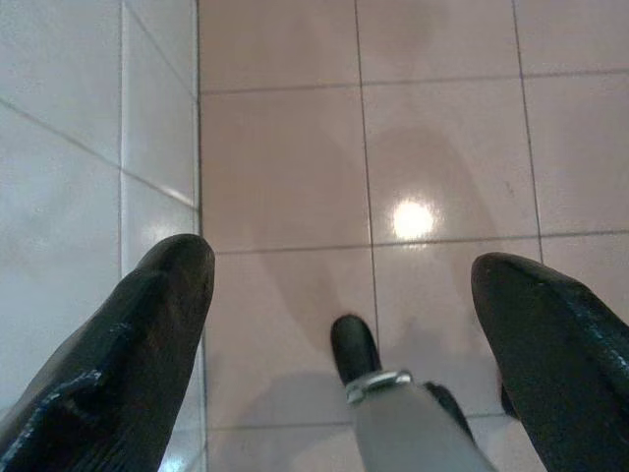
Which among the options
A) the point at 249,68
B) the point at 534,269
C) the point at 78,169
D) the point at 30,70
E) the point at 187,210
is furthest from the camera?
the point at 249,68

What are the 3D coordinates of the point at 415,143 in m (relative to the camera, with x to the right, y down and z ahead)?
(0.174, -0.163, 0.704)

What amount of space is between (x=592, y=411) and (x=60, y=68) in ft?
1.32

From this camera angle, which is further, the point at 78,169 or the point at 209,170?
the point at 209,170

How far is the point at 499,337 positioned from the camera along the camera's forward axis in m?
0.09

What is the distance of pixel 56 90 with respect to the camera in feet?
1.05

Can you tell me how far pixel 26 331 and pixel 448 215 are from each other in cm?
60.5

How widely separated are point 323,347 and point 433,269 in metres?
0.23

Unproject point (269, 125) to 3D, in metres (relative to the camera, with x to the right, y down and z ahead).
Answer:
(-0.083, -0.197, 0.714)

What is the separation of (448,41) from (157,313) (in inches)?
31.24

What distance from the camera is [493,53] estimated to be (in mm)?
717

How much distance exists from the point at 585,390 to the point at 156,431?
72 mm

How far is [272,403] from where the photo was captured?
66.9cm

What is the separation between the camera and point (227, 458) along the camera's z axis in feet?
2.18

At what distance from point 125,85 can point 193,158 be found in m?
0.23

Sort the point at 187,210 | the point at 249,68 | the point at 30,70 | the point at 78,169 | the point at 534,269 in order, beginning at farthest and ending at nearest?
the point at 249,68 → the point at 187,210 → the point at 78,169 → the point at 30,70 → the point at 534,269

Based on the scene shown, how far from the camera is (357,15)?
732mm

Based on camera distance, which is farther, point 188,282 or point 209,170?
point 209,170

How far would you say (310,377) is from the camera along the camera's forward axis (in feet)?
2.21

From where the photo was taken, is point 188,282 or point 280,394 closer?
point 188,282

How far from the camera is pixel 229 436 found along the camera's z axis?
2.188ft

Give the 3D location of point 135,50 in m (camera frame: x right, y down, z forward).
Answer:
(-0.210, -0.214, 0.461)

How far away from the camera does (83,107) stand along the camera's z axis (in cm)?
35.5
